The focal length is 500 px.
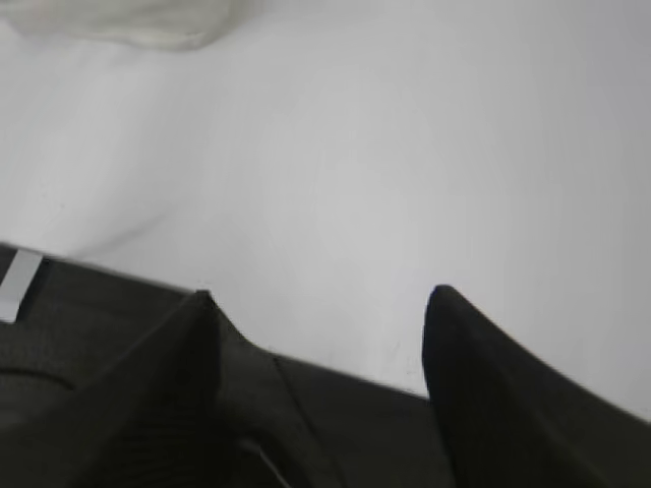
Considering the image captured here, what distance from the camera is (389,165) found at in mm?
336

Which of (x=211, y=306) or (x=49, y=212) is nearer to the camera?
(x=211, y=306)

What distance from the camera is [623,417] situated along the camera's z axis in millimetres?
69

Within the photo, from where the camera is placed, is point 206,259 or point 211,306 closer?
point 211,306

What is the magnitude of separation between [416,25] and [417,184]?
13.2cm

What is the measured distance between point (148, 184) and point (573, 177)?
0.282 metres

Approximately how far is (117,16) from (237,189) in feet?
0.532

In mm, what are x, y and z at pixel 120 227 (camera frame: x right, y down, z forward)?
(-139, 1, 336)

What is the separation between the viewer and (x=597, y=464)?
5.7 cm

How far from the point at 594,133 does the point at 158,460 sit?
1.106 ft

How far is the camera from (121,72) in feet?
1.257

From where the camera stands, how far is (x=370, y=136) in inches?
13.59

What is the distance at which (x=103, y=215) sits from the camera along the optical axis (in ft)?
1.117

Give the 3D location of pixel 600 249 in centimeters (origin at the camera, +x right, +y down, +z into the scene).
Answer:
(16.5, 1.5, 30.3)

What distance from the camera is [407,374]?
28.6cm

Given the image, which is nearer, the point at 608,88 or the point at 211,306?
the point at 211,306

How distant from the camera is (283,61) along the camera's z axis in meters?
0.375

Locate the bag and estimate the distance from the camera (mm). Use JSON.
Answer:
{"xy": [133, 22], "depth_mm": 375}
